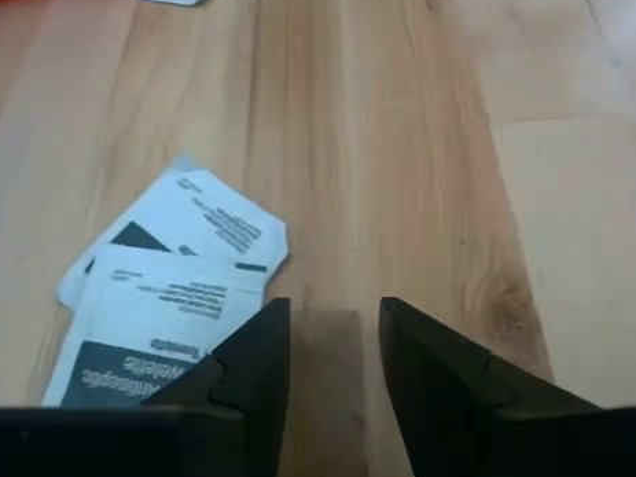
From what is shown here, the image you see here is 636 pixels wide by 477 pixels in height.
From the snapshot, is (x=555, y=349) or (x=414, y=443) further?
(x=555, y=349)

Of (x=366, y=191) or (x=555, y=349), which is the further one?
(x=366, y=191)

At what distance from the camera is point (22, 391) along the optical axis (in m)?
0.113

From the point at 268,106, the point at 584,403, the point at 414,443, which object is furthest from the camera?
the point at 268,106

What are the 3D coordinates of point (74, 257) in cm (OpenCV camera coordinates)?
(-7.4, 0.6, 13.1)

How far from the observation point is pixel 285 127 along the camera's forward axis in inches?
5.87

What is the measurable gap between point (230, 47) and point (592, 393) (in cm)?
16.1

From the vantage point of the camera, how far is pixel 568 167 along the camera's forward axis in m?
0.132

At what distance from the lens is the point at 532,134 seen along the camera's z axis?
0.455 ft

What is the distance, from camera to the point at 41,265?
131mm

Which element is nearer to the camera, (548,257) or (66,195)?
(548,257)

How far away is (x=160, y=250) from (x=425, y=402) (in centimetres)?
8.6

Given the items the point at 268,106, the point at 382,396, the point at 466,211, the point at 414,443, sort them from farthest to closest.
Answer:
the point at 268,106, the point at 466,211, the point at 382,396, the point at 414,443

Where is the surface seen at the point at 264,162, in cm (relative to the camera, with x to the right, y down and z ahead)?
(-1.7, -2.4, 14.3)

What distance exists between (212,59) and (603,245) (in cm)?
14.4

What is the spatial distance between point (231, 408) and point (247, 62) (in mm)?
141

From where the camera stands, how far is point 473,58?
0.157 meters

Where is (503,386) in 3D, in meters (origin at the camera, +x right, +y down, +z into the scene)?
(0.027, 0.021, 0.065)

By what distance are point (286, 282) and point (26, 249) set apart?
0.275ft

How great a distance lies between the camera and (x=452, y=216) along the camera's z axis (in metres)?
0.127

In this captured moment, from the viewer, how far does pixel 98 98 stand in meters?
0.165

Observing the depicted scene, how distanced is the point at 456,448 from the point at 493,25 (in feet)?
0.495

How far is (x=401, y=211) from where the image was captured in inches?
5.11
